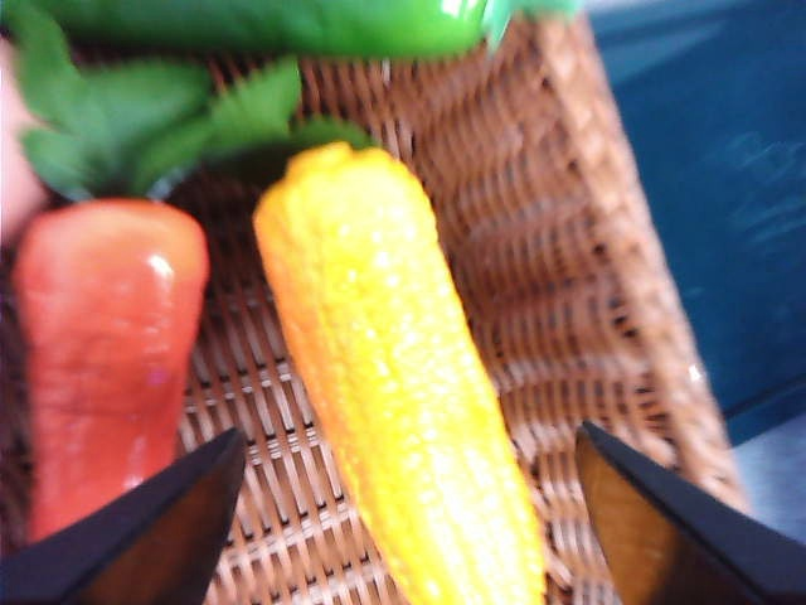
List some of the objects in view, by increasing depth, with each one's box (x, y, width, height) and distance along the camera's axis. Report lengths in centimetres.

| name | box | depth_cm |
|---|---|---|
| red carrot | [14, 200, 194, 339] | 12.6 |
| yellow corn cob | [254, 144, 290, 461] | 13.1 |
| brown wicker basket | [0, 19, 743, 585] | 15.7 |

